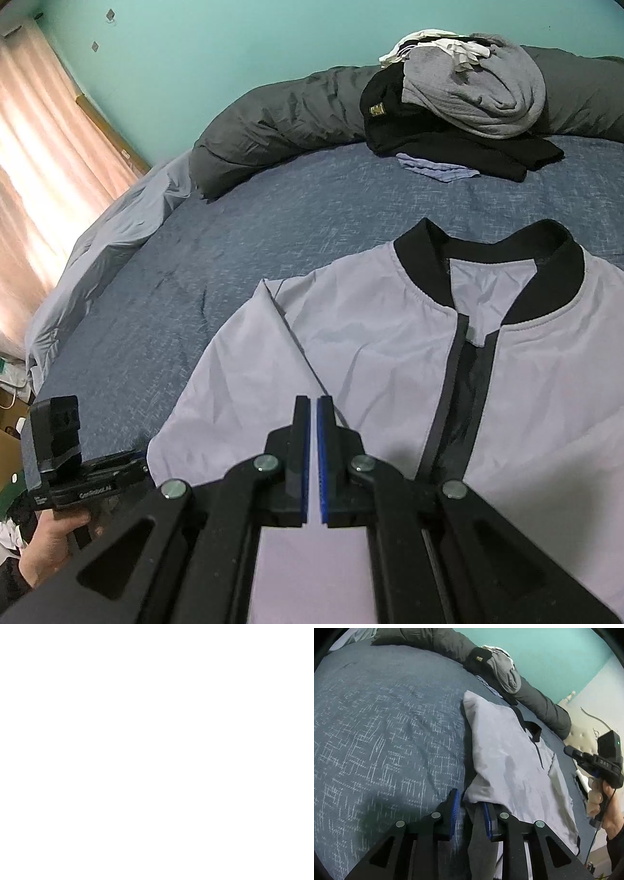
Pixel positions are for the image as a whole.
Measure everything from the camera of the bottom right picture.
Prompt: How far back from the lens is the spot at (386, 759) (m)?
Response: ~0.102 meters

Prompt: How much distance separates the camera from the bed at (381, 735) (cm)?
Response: ~11.2 centimeters

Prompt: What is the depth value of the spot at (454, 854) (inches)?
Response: ~3.4 inches

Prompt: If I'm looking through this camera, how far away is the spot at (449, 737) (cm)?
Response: ~17.1 centimeters

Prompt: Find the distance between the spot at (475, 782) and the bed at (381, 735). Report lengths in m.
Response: ~0.119 meters

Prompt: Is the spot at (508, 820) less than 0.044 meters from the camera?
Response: no

